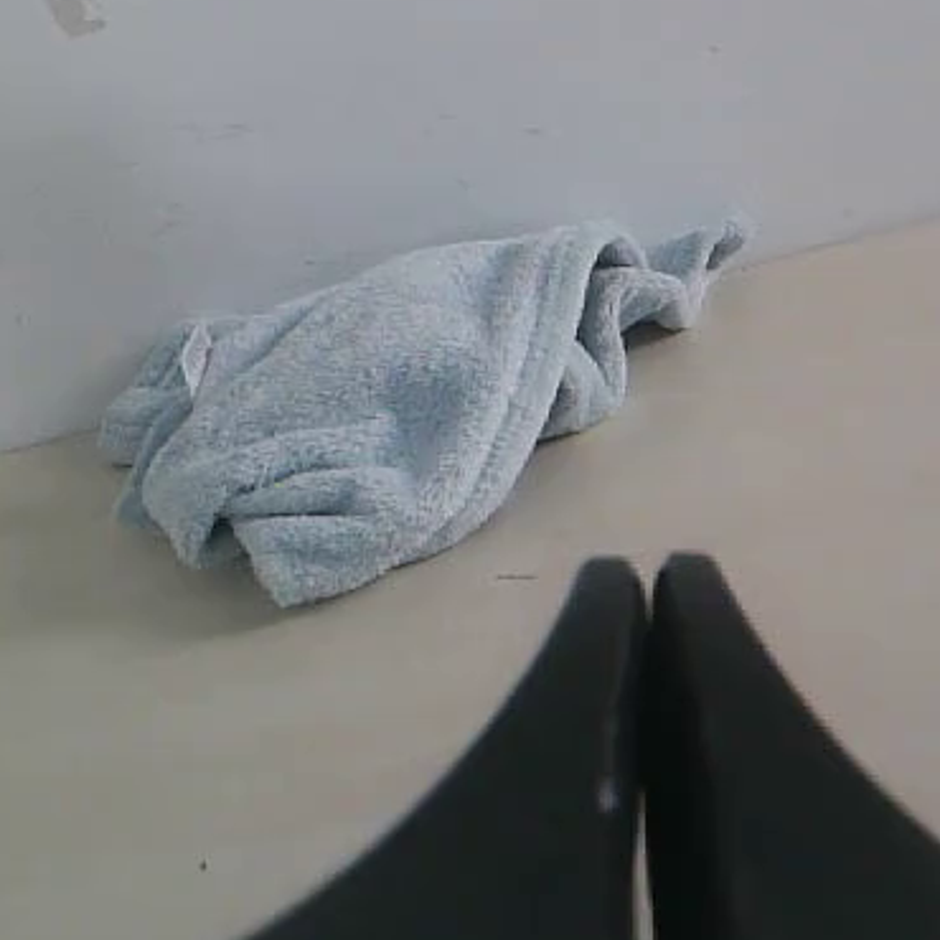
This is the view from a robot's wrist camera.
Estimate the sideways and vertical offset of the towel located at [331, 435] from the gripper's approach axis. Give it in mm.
To center the towel located at [331, 435] on the tool axis, the gripper moves 134 mm to the left and 163 mm down.
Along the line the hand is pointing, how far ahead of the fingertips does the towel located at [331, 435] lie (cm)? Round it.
That'd be 38 cm.
